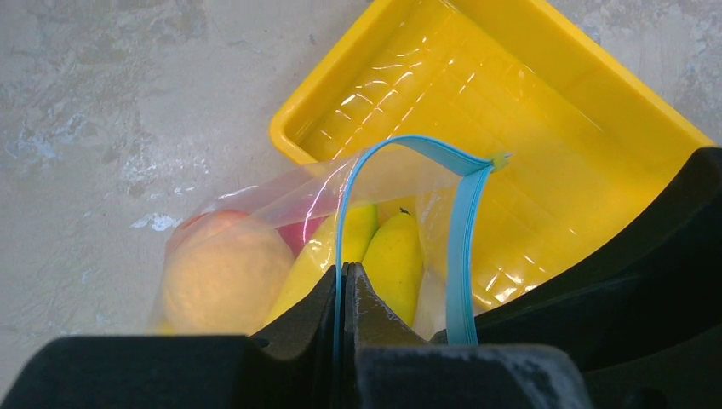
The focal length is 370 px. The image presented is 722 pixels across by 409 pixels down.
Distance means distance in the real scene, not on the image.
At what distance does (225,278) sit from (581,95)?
0.367 metres

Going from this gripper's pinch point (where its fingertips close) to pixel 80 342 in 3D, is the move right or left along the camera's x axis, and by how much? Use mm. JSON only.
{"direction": "left", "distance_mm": 17}

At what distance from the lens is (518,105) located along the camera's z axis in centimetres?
36.9

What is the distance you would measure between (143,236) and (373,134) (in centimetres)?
22.3

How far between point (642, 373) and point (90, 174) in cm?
38.5

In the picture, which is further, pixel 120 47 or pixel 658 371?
pixel 120 47

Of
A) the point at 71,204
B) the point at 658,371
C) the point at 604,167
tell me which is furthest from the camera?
the point at 604,167

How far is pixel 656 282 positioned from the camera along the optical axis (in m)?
0.109

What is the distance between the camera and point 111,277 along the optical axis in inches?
12.12

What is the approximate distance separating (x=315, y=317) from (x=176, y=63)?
33.0cm

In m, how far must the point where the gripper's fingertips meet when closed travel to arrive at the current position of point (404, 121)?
0.234

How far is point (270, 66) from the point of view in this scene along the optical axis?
0.341 metres

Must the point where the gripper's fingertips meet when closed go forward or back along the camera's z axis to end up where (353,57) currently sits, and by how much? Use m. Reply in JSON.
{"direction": "forward", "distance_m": 0.160}

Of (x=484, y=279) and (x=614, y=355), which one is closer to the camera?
(x=614, y=355)

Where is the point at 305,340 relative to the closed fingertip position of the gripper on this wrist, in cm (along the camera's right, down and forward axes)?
(-0.4, 0.2, -7.6)

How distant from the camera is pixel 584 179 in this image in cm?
37.3

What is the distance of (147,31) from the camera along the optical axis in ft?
1.079

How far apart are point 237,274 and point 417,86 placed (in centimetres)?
23.8

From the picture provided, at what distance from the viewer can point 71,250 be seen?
30.6 centimetres

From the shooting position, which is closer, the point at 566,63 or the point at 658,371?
the point at 658,371

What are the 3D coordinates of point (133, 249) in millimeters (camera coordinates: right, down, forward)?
(-201, 36, 312)

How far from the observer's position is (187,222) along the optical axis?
0.314 meters

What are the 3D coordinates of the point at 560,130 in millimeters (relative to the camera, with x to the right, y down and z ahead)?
(199, -79, 373)

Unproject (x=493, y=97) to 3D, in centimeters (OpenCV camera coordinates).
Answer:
(12.7, -11.1, 36.6)

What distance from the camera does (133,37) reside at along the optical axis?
12.86 inches

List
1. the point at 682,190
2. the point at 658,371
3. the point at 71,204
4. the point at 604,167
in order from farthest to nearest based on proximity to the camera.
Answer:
the point at 604,167, the point at 71,204, the point at 682,190, the point at 658,371

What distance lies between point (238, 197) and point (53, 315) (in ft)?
0.584
